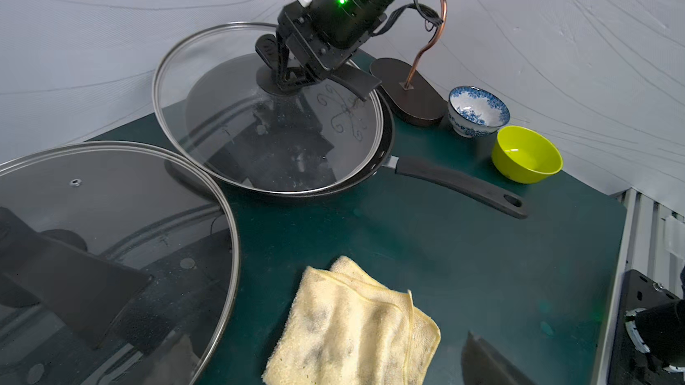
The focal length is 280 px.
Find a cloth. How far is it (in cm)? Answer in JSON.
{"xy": [347, 365], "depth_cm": 29.5}
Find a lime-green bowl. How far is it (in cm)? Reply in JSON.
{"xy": [525, 153], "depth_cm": 50.4}
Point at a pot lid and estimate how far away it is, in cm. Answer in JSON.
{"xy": [87, 258], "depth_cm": 18.5}
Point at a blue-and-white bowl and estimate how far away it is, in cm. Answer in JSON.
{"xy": [478, 114], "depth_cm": 54.0}
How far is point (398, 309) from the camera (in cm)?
32.2
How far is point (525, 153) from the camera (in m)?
0.504
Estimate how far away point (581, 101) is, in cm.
49.9
